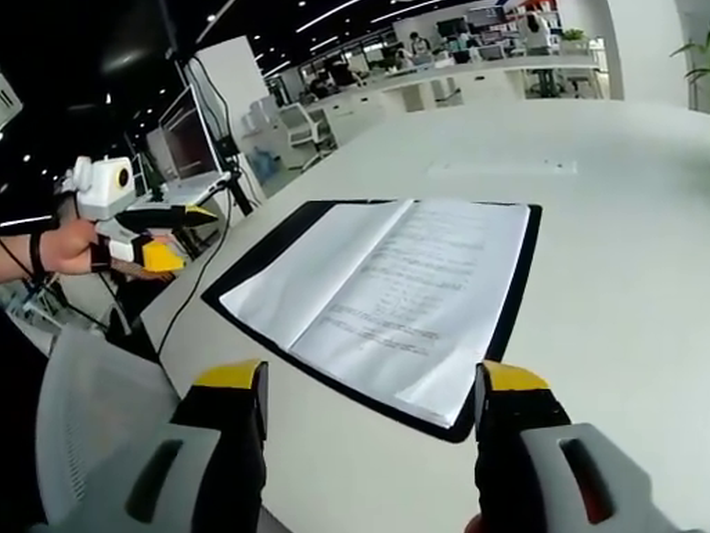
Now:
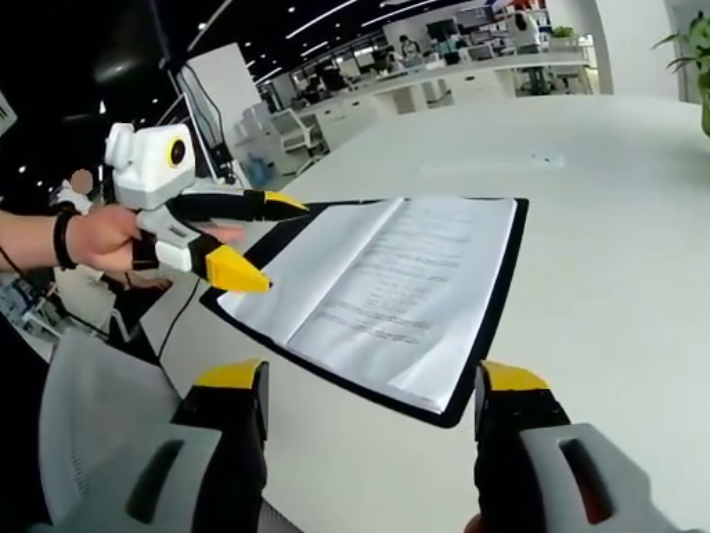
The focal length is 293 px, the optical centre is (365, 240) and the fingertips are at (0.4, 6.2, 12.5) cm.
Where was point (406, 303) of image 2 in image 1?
[415, 312]
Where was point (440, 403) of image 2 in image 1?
[449, 418]
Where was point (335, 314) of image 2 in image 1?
[341, 320]
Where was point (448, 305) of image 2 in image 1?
[459, 315]
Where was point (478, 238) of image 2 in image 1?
[490, 245]
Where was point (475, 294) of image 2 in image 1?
[487, 303]
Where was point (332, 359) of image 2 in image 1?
[338, 367]
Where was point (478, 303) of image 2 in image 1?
[490, 314]
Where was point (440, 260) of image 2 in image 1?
[452, 267]
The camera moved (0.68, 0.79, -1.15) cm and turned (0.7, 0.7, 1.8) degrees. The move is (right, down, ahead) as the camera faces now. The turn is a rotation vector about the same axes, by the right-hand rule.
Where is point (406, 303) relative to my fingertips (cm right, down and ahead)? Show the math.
In image 1: (415, 312)
Lens distortion: too large to triangulate
Depth by eye ≈ 28.8 cm
Right of the camera ≈ 4.0 cm
Down from the camera ≈ 6.4 cm
Offset = (right, down, depth) − fingertips = (4.0, 6.4, 28.8) − (0.4, 6.2, 12.5) = (3.6, 0.2, 16.3) cm
Would the fingertips close on that exact spot? no
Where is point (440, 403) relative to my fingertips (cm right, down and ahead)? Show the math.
In image 1: (449, 418)
Lens distortion: too large to triangulate
Depth by eye ≈ 19.2 cm
Right of the camera ≈ 5.7 cm
Down from the camera ≈ 12.4 cm
Offset = (right, down, depth) − fingertips = (5.7, 12.4, 19.2) − (0.4, 6.2, 12.5) = (5.3, 6.2, 6.7) cm
Would the fingertips close on that exact spot? no
